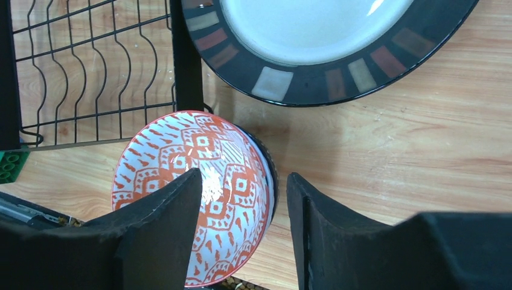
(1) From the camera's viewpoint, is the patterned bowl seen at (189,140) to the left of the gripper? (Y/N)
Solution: Y
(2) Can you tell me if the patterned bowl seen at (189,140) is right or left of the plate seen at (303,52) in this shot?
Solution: left
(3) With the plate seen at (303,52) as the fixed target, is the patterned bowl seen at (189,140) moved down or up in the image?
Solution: up
